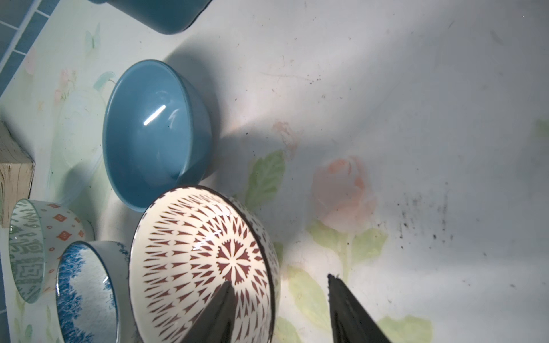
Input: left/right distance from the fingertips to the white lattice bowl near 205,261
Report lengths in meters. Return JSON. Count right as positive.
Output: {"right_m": -0.061}
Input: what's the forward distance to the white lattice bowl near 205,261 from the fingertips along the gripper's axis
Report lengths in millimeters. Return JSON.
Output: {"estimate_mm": 54}
